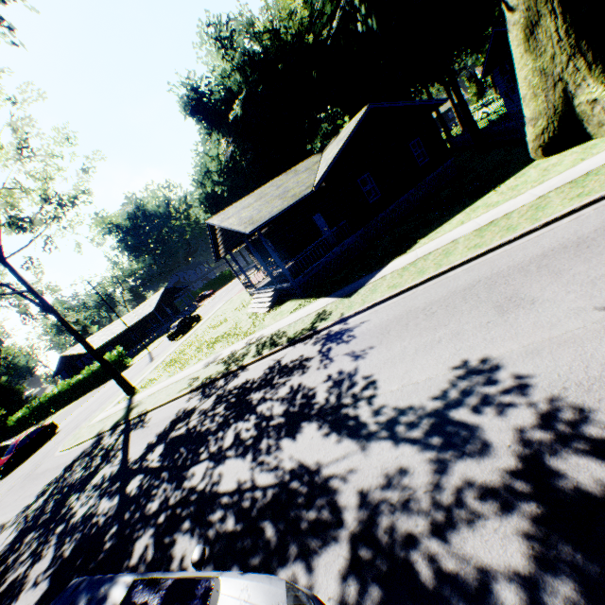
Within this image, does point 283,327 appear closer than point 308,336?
No

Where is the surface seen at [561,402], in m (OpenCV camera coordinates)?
(3.36, 1.29, 3.92)

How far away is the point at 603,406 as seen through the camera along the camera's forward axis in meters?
3.60

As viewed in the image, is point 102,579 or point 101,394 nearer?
point 102,579

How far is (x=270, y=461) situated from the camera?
634cm

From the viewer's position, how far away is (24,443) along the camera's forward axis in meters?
25.4

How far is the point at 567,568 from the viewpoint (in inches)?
106

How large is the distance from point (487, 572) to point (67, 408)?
51840 mm

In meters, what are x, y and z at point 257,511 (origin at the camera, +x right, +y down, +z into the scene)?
(-0.80, 3.72, 5.37)

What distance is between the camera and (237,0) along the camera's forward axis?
2639 cm

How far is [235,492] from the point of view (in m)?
6.17

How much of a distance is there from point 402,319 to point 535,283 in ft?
9.85

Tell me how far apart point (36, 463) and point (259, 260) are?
69.1ft

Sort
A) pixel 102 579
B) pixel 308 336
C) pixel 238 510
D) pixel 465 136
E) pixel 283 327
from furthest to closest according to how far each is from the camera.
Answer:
pixel 465 136
pixel 283 327
pixel 308 336
pixel 238 510
pixel 102 579

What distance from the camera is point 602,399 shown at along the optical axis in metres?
3.67

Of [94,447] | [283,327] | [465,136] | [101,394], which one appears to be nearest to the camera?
[283,327]

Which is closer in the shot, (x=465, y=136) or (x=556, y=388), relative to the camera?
(x=556, y=388)

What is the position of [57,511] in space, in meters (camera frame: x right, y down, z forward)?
(-8.91, 7.60, 10.98)

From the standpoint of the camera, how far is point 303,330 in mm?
11773

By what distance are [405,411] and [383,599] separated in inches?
103

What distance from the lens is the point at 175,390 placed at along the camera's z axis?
1536 cm

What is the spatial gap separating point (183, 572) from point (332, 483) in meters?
2.37

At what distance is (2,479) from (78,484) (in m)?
19.4
